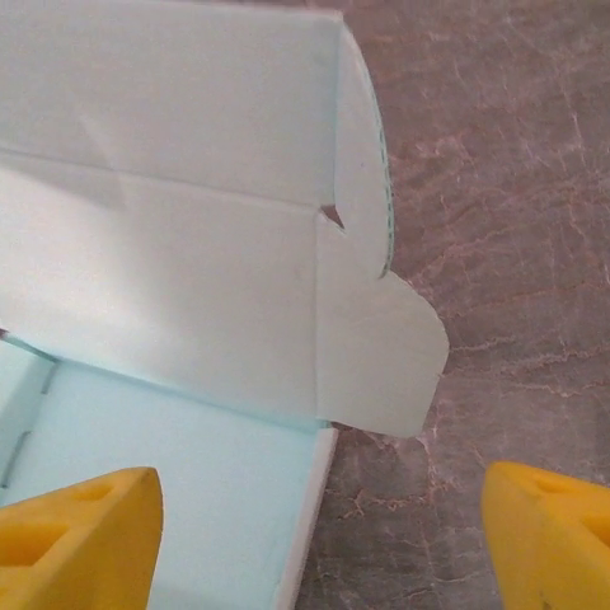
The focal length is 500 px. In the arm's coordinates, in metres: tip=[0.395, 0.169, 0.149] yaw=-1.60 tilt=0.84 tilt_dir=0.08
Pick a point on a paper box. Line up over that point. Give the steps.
Paper box: pixel (127, 168)
Where the gripper would land: (358, 494)
Offset right in the picture ≈ -0.046 m
Offset up in the picture ≈ 0.074 m
Picture right, in the arm's axes = (cos(yaw), sin(yaw)) = (cos(-1.60), sin(-1.60)) = (-0.029, -1.000)
Picture up, in the arm's axes = (-sin(yaw), cos(yaw)) = (1.000, -0.029)
Move = offset right × picture right + offset up × picture up = -0.046 × (-0.029, -1.000) + 0.074 × (1.000, -0.029) = (0.075, 0.044) m
Goal = tip + move = (0.395, 0.169) + (0.075, 0.044) = (0.470, 0.213) m
Length of the move = √(0.075² + 0.044²) = 0.087 m
Lined up before the move (within 0.02 m)? 0.087 ≥ 0.02, so no
